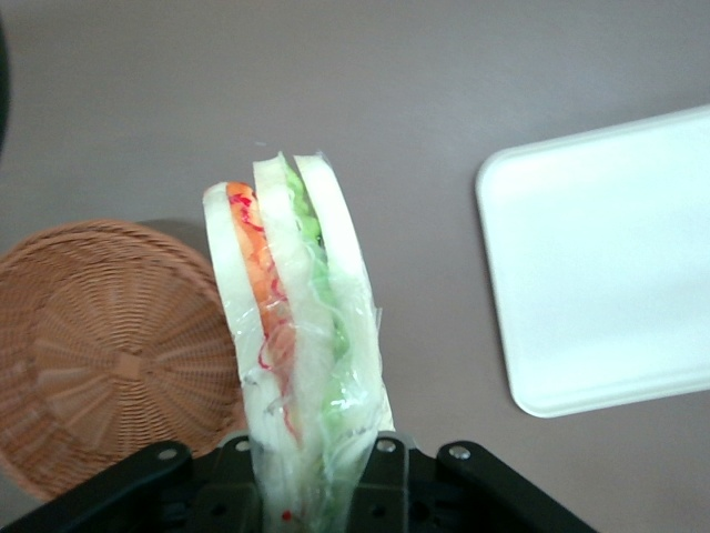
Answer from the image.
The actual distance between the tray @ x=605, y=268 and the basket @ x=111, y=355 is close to 49.6 cm.
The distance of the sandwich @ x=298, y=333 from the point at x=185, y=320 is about 33.4 cm.
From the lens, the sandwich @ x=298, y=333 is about 12.6 cm away.
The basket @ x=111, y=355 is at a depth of 43.2 cm.
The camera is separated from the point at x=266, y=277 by 13.7 cm.
